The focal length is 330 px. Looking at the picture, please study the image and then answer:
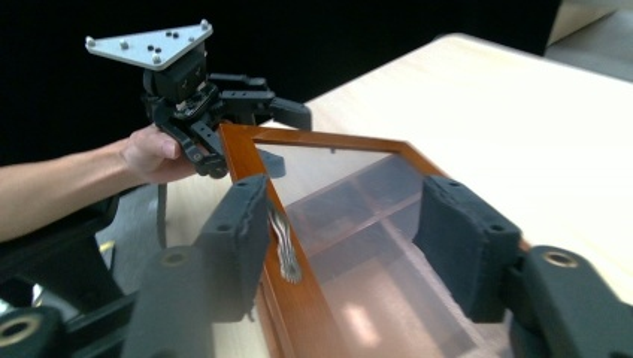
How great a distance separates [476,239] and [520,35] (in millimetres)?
1496

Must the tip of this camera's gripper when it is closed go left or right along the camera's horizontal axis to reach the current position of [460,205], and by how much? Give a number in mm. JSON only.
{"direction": "right", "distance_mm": 28}

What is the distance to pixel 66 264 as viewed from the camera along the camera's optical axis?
0.434 meters

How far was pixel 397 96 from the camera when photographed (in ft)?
1.721

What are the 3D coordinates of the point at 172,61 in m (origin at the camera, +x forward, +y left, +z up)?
(0.253, 0.113, 0.092)

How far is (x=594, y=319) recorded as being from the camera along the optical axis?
49 millimetres

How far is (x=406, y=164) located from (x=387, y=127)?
14.3cm

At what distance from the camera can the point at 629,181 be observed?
0.308m

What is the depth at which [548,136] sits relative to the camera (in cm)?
37.6

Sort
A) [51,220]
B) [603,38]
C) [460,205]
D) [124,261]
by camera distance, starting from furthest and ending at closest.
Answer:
1. [603,38]
2. [124,261]
3. [51,220]
4. [460,205]

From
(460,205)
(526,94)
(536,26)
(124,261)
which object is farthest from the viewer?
(124,261)

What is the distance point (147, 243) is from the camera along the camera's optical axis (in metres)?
1.418

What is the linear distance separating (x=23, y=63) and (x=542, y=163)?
1050 mm

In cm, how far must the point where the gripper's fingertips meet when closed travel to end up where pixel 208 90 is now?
22.4

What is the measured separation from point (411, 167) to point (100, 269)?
1.516 feet

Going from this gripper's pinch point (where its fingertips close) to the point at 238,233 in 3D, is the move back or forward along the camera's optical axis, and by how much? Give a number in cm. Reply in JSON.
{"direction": "back", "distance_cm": 4.1}

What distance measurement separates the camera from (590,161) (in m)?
0.335

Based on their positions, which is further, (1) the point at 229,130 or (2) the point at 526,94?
(2) the point at 526,94

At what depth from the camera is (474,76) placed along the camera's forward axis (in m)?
0.506

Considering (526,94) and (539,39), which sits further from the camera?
(539,39)

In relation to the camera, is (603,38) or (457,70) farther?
(603,38)

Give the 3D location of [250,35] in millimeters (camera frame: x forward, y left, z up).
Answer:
(914, 186, 406)

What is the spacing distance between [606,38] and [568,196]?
6.077 ft

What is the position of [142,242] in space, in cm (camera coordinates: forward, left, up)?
(143.1, 76.8, -28.3)

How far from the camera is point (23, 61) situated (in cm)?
75.7

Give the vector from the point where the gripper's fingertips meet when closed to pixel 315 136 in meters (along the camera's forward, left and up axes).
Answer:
(0.191, 0.009, 0.046)

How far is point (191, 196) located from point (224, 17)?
23.55 inches
